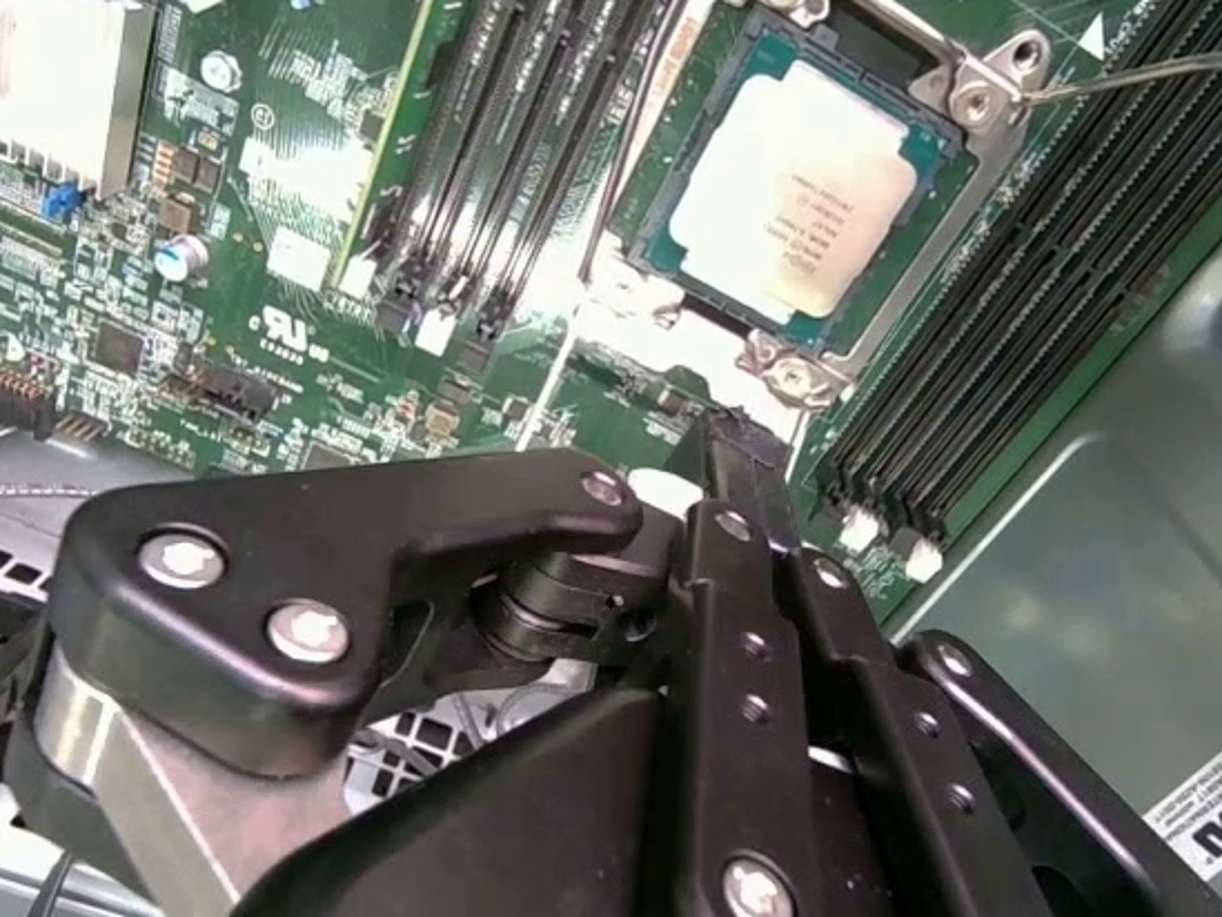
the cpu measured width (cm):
4.4
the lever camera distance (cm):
17.3
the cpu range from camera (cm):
18.7
